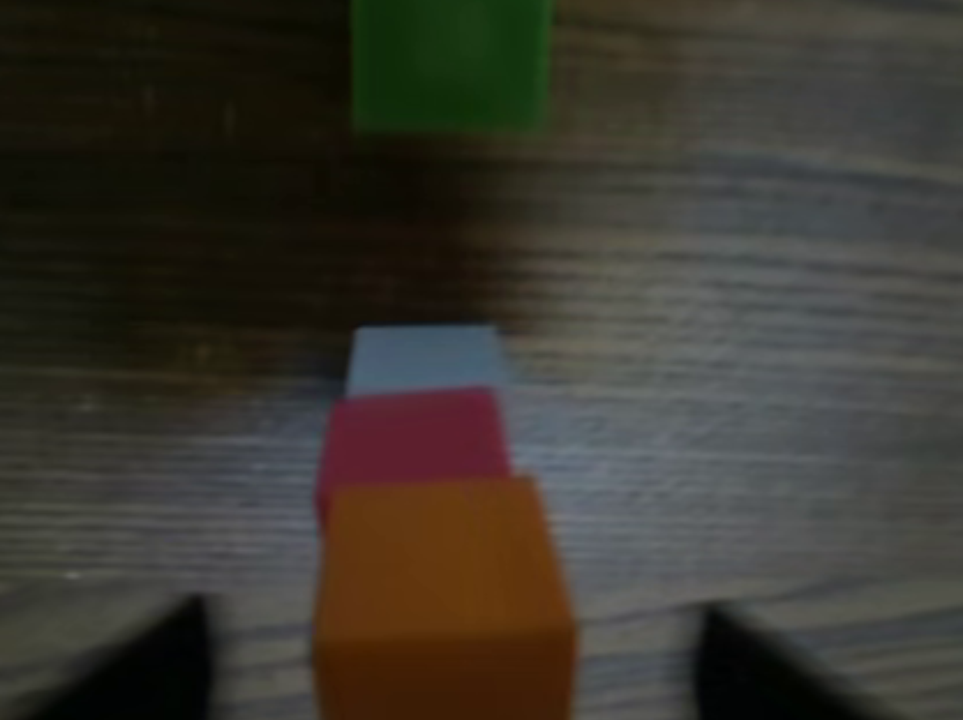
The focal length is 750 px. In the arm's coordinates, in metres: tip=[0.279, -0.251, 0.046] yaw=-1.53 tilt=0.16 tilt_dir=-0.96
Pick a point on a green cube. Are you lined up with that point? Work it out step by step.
Green cube: at (451, 40)
Spot straight below the gripper: (445, 645)
Offset right in the image: about 0.004 m
Offset up in the image: about 0.073 m
Image right, in the arm's axes = (cos(yaw), sin(yaw)) = (cos(-1.53), sin(-1.53)) = (0.041, -0.999)
Image up, in the arm's axes = (-sin(yaw), cos(yaw)) = (0.999, 0.041)
Move = offset right * image right + offset up * image up = 0.004 * (0.041, -0.999) + 0.073 * (0.999, 0.041) = (0.073, -0.001) m
Goal = tip + move = (0.279, -0.251) + (0.073, -0.001) = (0.352, -0.252) m
Length of the move = sqrt(0.073^2 + (-0.001)^2) = 0.073 m
Lined up (within 0.02 m)? 0.073 >= 0.02, so no
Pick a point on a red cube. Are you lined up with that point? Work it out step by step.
Red cube: at (412, 441)
Spot straight below the gripper: (445, 645)
Offset right in the image: about -0.003 m
Offset up in the image: about 0.022 m
Image right, in the arm's axes = (cos(yaw), sin(yaw)) = (cos(-1.53), sin(-1.53)) = (0.041, -0.999)
Image up, in the arm's axes = (-sin(yaw), cos(yaw)) = (0.999, 0.041)
Move = offset right * image right + offset up * image up = -0.003 * (0.041, -0.999) + 0.022 * (0.999, 0.041) = (0.022, 0.004) m
Goal = tip + move = (0.279, -0.251) + (0.022, 0.004) = (0.301, -0.247) m
Length of the move = sqrt(0.022^2 + 0.004^2) = 0.022 m
Lined up (within 0.02 m)? 0.022 >= 0.02, so no
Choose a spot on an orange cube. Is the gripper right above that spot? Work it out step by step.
Orange cube: at (437, 575)
Spot straight below the gripper: (445, 645)
Offset right in the image: about -0.001 m
Offset up in the image: about 0.020 m
Image right, in the arm's axes = (cos(yaw), sin(yaw)) = (cos(-1.53), sin(-1.53)) = (0.041, -0.999)
Image up, in the arm's axes = (-sin(yaw), cos(yaw)) = (0.999, 0.041)
Move = offset right * image right + offset up * image up = -0.001 * (0.041, -0.999) + 0.020 * (0.999, 0.041) = (0.020, 0.002) m
Goal = tip + move = (0.279, -0.251) + (0.020, 0.002) = (0.299, -0.249) m
Length of the move = sqrt(0.020^2 + 0.002^2) = 0.02010 m
Lined up (within 0.02 m)? 0.02010 >= 0.02, so no
